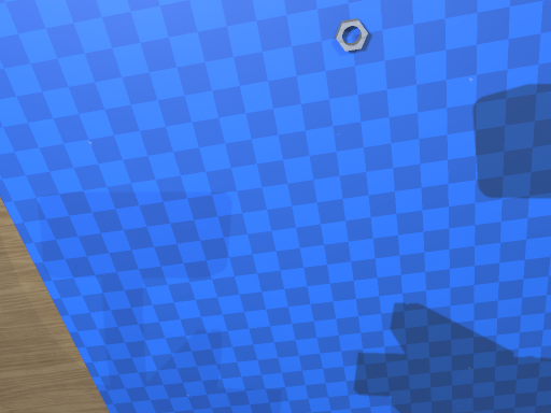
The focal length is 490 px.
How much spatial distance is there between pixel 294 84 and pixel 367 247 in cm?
8.1

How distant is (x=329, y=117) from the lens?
0.191 m

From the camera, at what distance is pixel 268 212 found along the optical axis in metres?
0.213

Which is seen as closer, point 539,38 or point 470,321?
point 539,38

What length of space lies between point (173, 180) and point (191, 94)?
0.038m

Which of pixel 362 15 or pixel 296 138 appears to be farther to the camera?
pixel 296 138

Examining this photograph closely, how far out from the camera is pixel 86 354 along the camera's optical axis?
0.847ft

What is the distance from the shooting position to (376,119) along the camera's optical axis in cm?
19.1

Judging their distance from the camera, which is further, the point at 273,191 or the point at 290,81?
the point at 273,191

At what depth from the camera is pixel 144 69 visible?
185 millimetres

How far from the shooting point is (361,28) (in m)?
0.170

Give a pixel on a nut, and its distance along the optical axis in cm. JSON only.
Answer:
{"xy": [359, 40], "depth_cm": 17.2}

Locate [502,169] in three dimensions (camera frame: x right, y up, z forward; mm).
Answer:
(92, 15, 199)

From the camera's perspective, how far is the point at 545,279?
22.4 cm

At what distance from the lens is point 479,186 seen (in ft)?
0.665

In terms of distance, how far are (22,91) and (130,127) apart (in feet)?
0.141

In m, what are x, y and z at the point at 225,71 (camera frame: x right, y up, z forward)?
(-0.019, 0.051, 0.184)

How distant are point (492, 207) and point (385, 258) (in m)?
0.050
